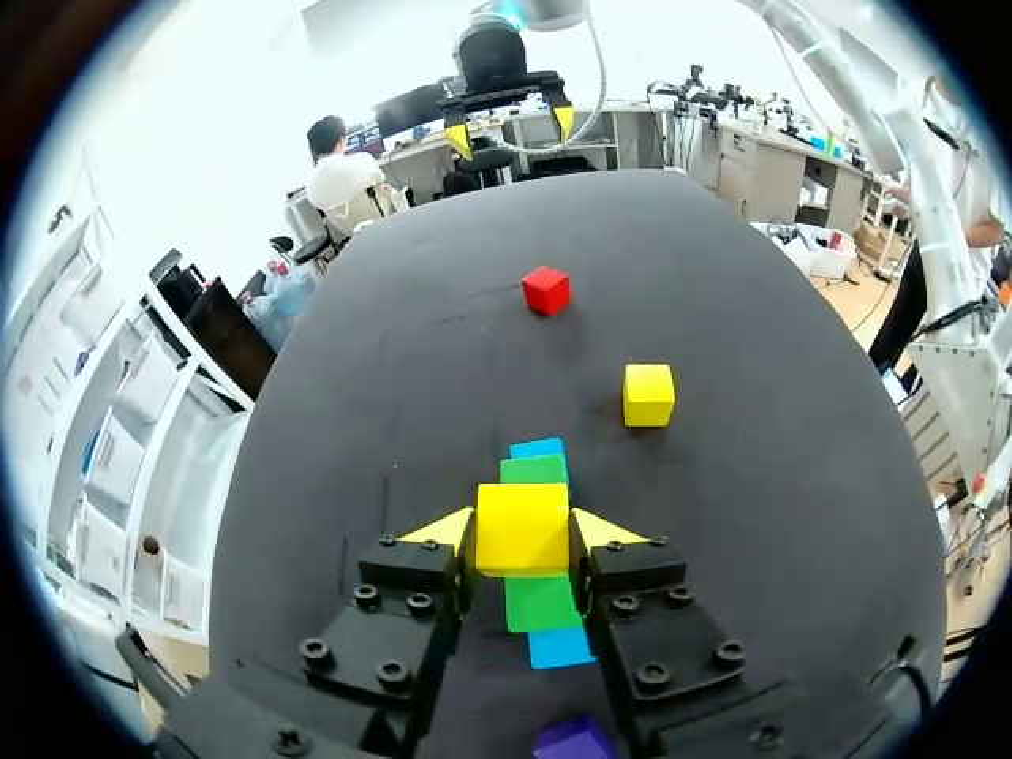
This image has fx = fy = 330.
Operator: Of the yellow cube @ (522, 533) and the red cube @ (546, 285), which sits deeper in the scene?
Robot: red cube
Operator: Does the red cube @ (546, 285) surpass 0.095 m in width? Yes or no?
Robot: no
Operator: Where along the depth axis is the green cube @ (539, 470), counting from the camera? Report lengths in metres.
Robot: 0.148
Operator: How far is the green cube @ (539, 470) from the yellow cube @ (522, 533)? Report lengths in metres.
Robot: 0.049
